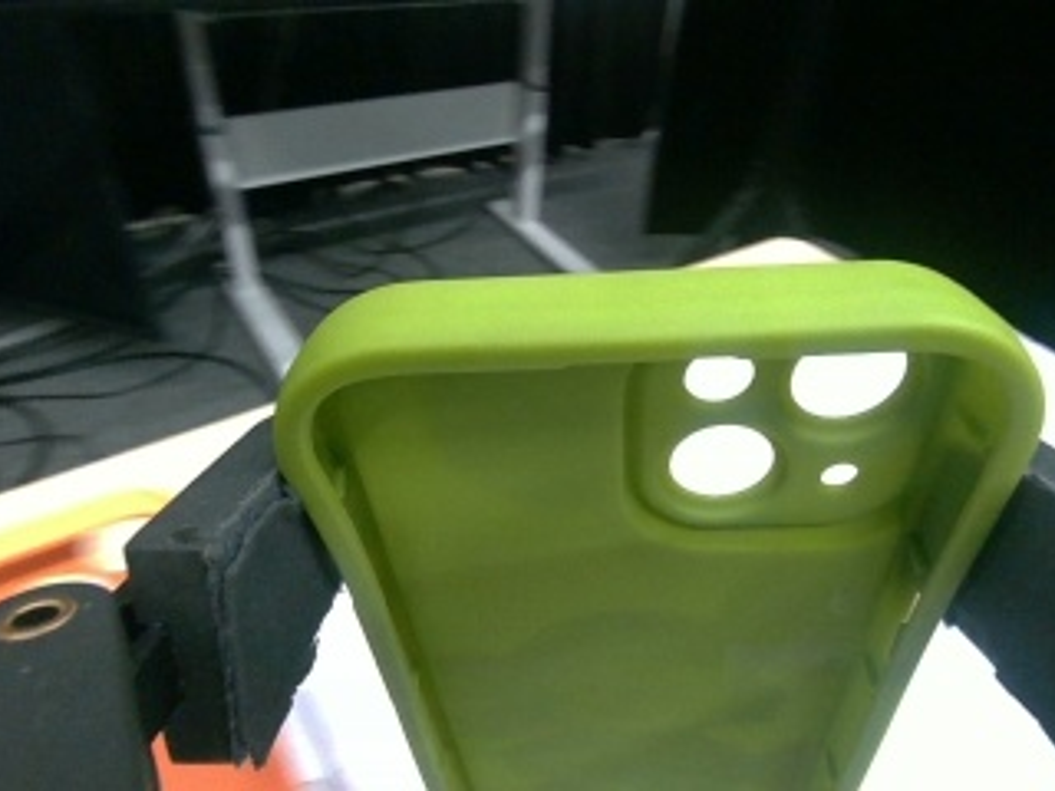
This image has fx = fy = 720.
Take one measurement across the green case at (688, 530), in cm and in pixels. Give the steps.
True span: about 7.4 cm
Edges: (327, 542), (993, 520)
Span in pixels = sqrt((993 - 327)^2 + (542 - 520)^2) = 666 px
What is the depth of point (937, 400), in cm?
8.0
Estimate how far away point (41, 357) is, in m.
1.397
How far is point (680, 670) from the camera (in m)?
0.110
